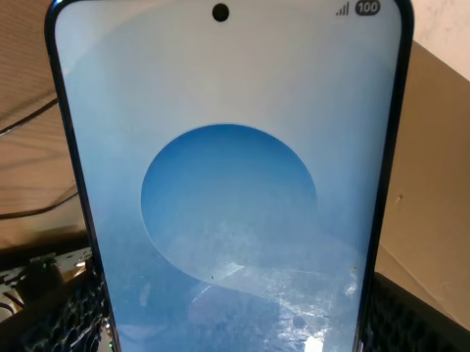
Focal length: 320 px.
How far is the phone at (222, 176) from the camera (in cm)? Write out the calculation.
Real size ~ 7.8 cm
Edge pixels: (76, 176), (389, 176)
Size in pixels = 389 - 76 = 313 px
Distance = focal length * real size / size in pixels = 320 * 7.8 / 313 = 8.0 cm
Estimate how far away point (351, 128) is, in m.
0.074
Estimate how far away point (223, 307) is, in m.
0.092
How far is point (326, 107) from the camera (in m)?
0.072
